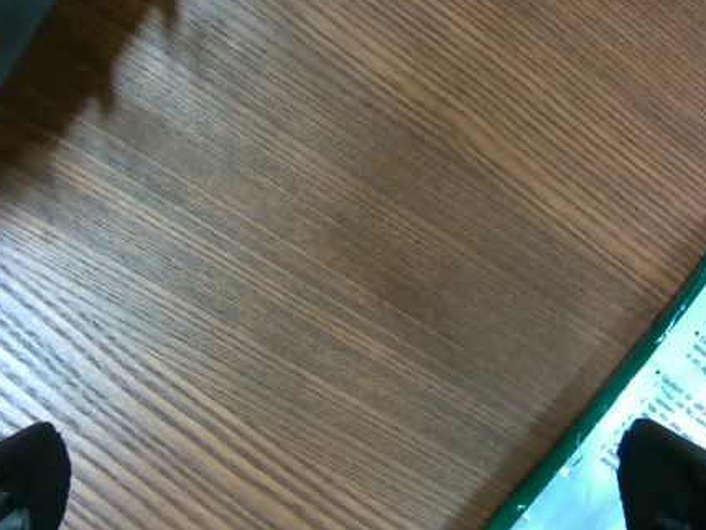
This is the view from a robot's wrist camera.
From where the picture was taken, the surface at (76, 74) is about 176 mm away.
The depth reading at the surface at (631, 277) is 191 mm.
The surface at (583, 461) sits 190 mm from the camera.
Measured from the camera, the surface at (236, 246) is 184 mm away.
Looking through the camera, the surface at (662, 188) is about 188 mm away.
